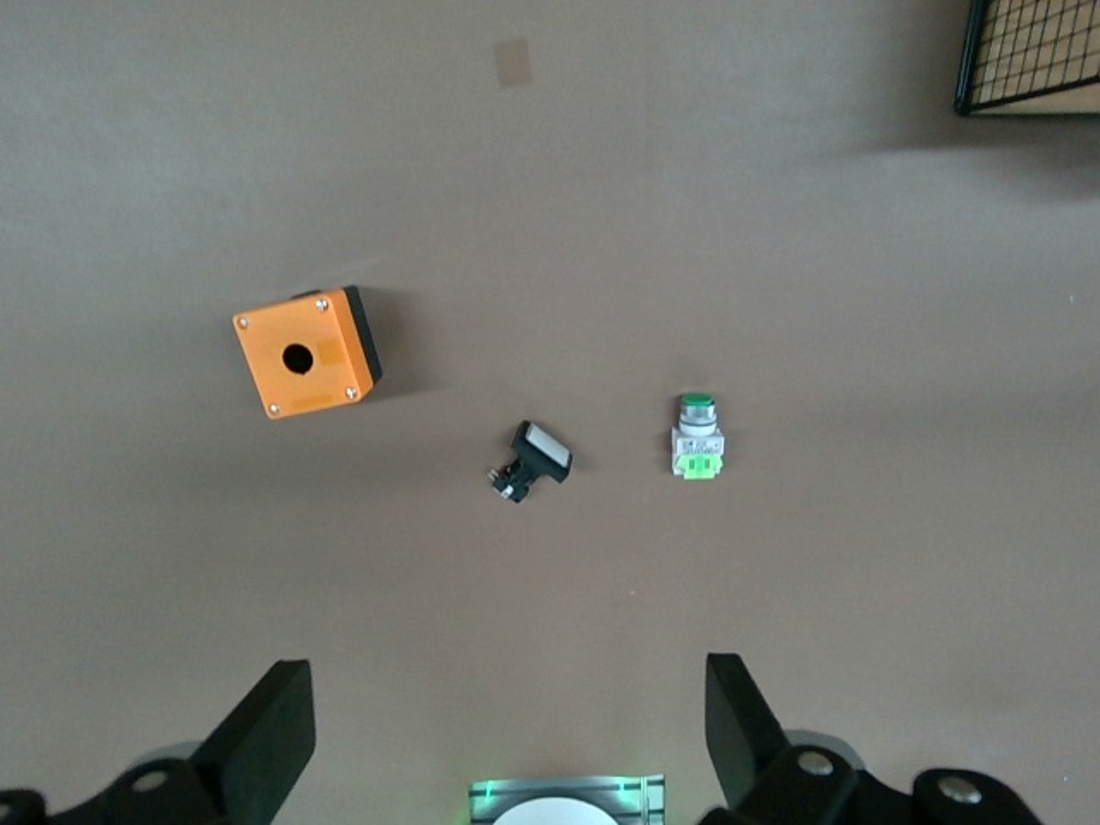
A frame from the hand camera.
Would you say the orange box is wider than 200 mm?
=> nope
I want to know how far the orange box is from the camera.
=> 465 mm
